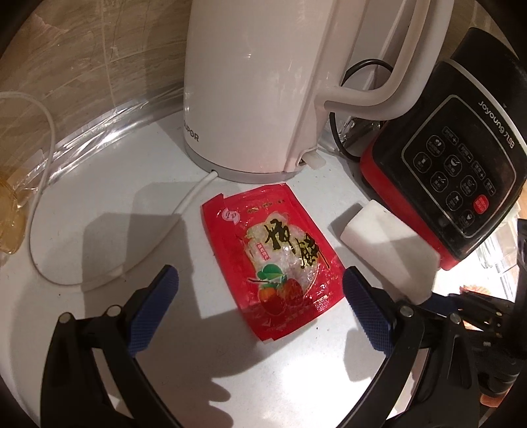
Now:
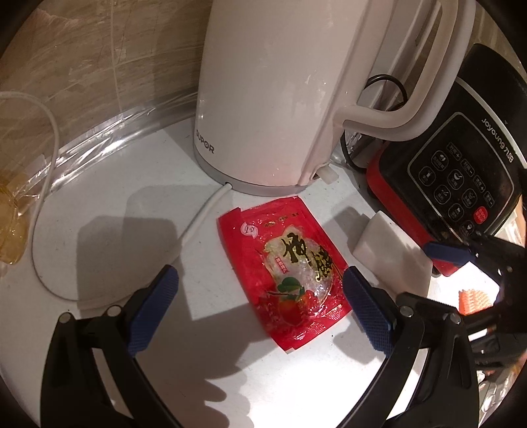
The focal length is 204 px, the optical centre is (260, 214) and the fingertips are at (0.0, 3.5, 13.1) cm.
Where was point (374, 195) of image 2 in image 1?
[368, 183]
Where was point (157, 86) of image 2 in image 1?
[149, 80]
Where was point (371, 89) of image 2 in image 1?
[360, 73]
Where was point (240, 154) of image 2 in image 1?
[224, 141]
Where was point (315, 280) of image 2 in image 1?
[299, 268]
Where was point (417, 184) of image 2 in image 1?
[412, 171]
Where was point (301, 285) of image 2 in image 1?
[283, 272]
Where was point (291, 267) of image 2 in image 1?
[273, 254]
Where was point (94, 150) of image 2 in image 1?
[89, 143]
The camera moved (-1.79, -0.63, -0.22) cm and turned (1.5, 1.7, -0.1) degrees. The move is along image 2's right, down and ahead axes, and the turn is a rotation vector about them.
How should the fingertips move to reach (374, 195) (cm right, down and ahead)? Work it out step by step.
In image 1: (368, 183)
Lens distortion: too large to triangulate
Estimated depth ≈ 21.6 cm
Right of the camera ≈ 13.7 cm
Down from the camera ≈ -2.4 cm
From the fingertips = (right, down, depth) − fingertips = (13.7, -2.4, 21.6) − (0.0, 3.5, 13.1) = (13.7, -5.9, 8.5) cm
Between the fingers? no
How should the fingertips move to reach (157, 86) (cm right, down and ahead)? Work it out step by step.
In image 1: (149, 80)
Lens distortion: too large to triangulate
Estimated depth ≈ 18.6 cm
Right of the camera ≈ -12.4 cm
Down from the camera ≈ -15.6 cm
From the fingertips = (right, down, depth) − fingertips = (-12.4, -15.6, 18.6) − (0.0, 3.5, 13.1) = (-12.4, -19.1, 5.5) cm
Between the fingers? no
